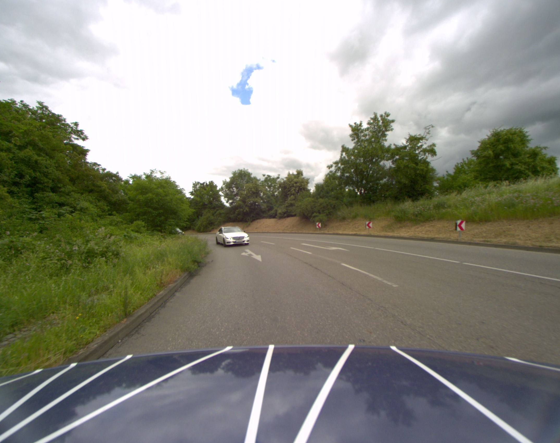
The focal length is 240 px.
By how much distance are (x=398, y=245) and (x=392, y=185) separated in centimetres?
1533

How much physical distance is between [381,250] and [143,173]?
746 inches

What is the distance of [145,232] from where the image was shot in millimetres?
15477

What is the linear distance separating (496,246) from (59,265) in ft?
49.3

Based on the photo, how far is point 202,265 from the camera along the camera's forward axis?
31.0 ft

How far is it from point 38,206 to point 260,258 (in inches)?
442

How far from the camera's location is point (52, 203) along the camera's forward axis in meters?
11.6

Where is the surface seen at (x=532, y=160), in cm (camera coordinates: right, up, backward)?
(2027, 486, -1991)

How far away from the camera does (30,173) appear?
10890 mm

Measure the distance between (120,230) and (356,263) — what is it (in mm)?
13132

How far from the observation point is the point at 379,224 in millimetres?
20644

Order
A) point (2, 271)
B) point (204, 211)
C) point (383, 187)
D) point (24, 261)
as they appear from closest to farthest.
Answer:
point (2, 271)
point (24, 261)
point (383, 187)
point (204, 211)

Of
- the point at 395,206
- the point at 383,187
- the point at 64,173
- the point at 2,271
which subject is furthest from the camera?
the point at 383,187

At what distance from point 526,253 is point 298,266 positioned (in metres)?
8.23

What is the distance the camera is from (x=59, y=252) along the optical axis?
19.7 feet

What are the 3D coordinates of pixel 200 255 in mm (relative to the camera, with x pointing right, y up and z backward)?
(-2957, -1242, -8580)

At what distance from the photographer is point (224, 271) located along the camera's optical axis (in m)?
8.78

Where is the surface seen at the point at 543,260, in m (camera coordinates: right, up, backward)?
(8.24, -1.24, -7.69)

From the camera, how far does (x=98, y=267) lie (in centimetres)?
621

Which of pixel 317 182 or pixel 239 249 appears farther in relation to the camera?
pixel 317 182

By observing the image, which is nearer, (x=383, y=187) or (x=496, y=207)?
(x=496, y=207)

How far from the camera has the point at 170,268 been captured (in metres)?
7.39

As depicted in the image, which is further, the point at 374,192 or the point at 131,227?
the point at 374,192
